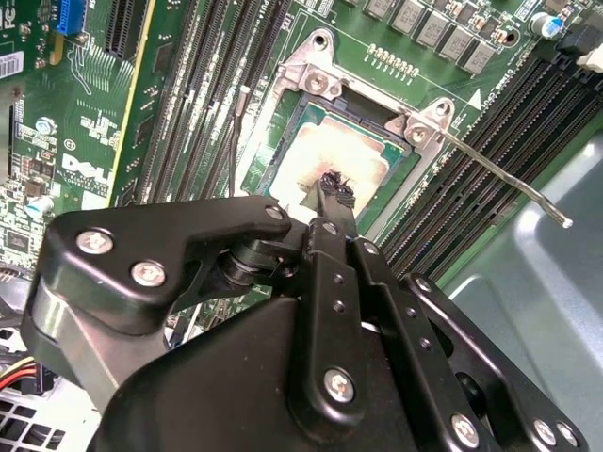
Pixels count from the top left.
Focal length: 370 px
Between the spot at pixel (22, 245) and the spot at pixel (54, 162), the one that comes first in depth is the spot at pixel (54, 162).
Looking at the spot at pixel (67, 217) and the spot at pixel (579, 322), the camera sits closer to the spot at pixel (67, 217).
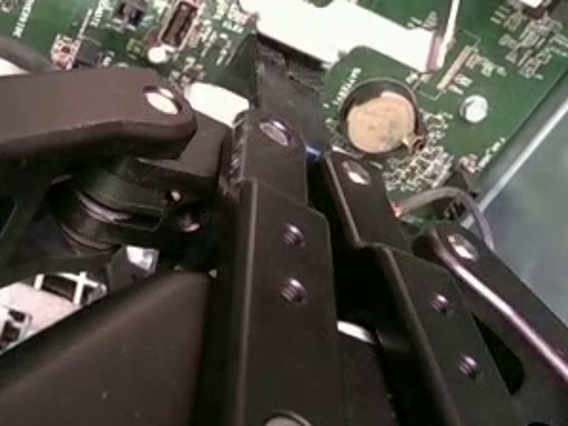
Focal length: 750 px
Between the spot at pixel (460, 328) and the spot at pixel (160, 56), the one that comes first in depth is the spot at pixel (460, 328).
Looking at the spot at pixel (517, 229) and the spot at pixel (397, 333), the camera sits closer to the spot at pixel (397, 333).
